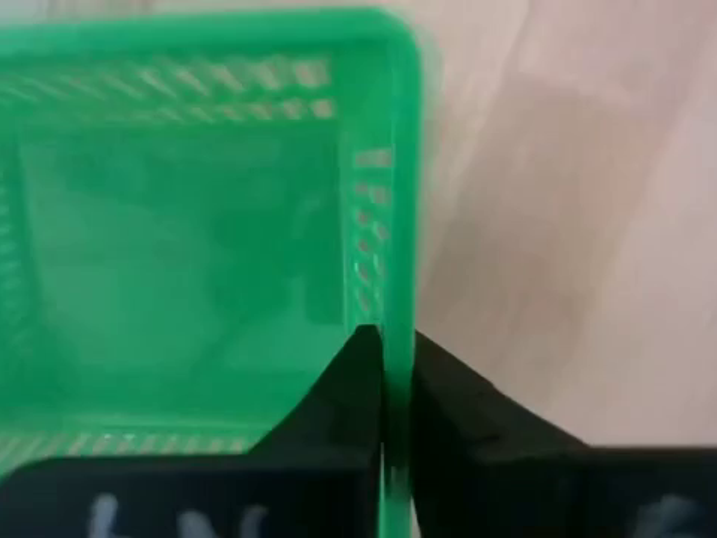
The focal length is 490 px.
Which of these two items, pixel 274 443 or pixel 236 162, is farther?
pixel 236 162

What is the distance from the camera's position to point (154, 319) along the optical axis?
0.483 feet

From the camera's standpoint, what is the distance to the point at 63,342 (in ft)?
0.493

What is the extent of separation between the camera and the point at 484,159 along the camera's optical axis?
5.32 inches

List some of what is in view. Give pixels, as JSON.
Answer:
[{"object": "green basket", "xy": [380, 284]}]

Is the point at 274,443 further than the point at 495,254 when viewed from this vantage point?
No

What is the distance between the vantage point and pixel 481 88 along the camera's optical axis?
131 millimetres

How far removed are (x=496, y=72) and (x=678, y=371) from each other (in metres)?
0.105

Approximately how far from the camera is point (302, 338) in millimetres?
147

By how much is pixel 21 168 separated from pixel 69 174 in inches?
0.57

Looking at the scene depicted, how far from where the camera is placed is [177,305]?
0.479ft

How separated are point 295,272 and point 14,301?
9.0 cm

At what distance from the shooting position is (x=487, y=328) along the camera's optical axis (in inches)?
5.75

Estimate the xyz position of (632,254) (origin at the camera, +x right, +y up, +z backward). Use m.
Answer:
(0.079, 0.004, -0.141)

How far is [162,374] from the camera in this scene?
0.152 meters

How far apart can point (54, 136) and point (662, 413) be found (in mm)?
201

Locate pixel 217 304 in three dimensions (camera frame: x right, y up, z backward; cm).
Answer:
(-4.3, -1.1, -14.5)
